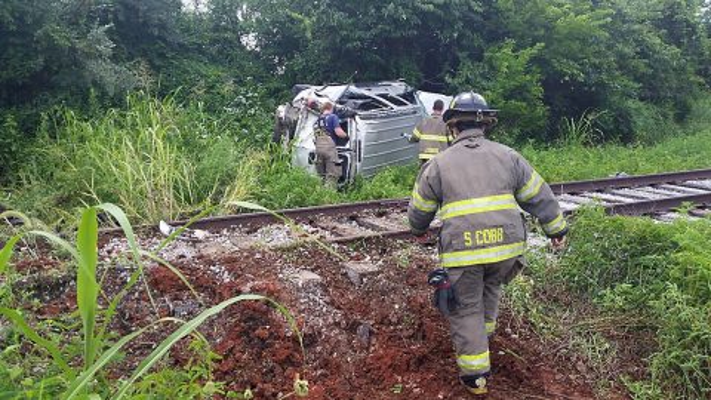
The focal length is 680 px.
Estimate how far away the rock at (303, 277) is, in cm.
485.5
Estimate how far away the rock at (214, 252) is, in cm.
574.4
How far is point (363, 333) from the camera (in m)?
4.320
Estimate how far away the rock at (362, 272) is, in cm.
513.3
